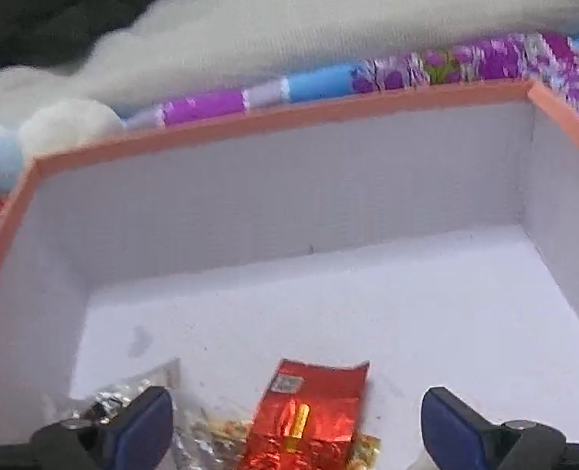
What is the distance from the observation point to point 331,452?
0.266 meters

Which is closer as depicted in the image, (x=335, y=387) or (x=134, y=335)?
(x=335, y=387)

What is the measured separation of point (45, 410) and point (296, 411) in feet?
0.472

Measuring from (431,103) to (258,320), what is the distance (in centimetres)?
17.5

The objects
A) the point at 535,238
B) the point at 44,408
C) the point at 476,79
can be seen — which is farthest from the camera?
the point at 476,79

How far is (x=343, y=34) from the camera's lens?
572 mm

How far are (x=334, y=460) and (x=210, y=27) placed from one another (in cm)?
54.4

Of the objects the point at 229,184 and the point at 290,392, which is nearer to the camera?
the point at 290,392

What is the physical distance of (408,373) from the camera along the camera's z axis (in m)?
0.317

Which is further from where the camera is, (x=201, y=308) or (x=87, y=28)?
(x=87, y=28)

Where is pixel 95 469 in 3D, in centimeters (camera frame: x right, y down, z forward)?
(-2.9, 3.4, 7.6)

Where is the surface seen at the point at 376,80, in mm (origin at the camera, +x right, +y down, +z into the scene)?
(80, -144, 515)

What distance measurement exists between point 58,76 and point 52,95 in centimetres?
5.6

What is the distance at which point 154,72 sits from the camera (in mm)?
559

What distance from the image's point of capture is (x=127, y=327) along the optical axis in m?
0.374

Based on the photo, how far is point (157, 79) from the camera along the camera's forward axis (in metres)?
0.553

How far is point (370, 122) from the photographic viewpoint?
0.347 meters

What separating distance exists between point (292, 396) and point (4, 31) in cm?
64.6

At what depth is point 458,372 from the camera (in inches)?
12.27

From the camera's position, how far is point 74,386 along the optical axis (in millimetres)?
338

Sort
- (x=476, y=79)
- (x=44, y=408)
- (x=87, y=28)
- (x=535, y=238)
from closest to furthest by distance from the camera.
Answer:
(x=44, y=408) → (x=535, y=238) → (x=476, y=79) → (x=87, y=28)

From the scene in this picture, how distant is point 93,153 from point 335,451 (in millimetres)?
228

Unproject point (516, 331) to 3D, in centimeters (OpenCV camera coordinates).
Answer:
(13.9, 5.8, 32.7)
